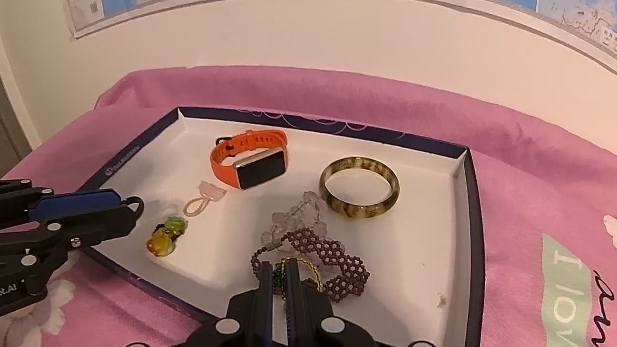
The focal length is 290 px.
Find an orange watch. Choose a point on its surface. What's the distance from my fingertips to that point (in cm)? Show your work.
Where the fingertips would meet: at (278, 278), depth: about 12.9 cm
Orange watch: at (254, 170), depth: about 22.5 cm
Forward = object depth - fingertip depth = 22.5 - 12.9 = 9.6 cm
Right of the fingertips: about -1.7 cm
Down from the fingertips: about -5.8 cm
Straight-line distance = sqrt(forward^2 + right^2 + down^2) = sqrt(9.6^2 + (-1.7)^2 + (-5.8)^2) = 11.3 cm
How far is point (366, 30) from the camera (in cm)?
26.1
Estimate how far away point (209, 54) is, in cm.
36.9
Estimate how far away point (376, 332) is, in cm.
14.0
